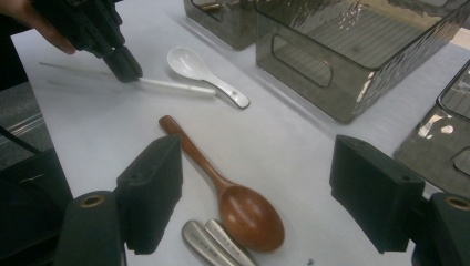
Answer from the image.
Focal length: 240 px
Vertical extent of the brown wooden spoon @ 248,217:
2.7 cm.
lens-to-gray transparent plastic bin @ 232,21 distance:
32.4 cm.
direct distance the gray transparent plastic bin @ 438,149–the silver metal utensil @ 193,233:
21.0 cm.
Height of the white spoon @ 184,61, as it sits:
2.3 cm.
